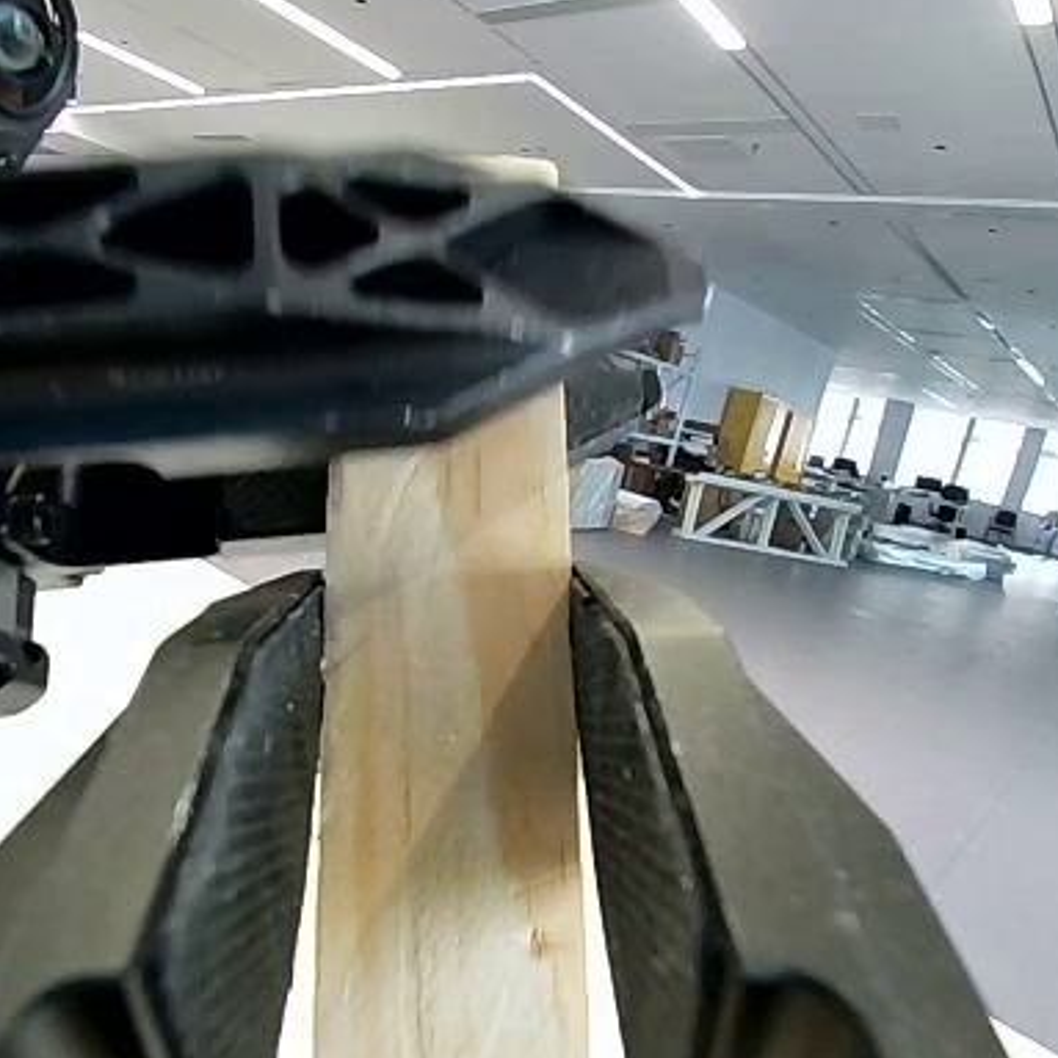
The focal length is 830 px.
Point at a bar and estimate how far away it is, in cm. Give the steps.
Location: (451, 788)
Endpoints: (327, 780), (573, 780)
Span in the image = 573 - 327 = 246 px
Physical span ≈ 2.8 cm
Distance from the camera = focal length × physical span / span in the image = 830 × 2.8 / 246 = 9.4 cm
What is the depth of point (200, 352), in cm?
7.2
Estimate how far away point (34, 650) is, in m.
0.119
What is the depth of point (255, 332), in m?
0.071
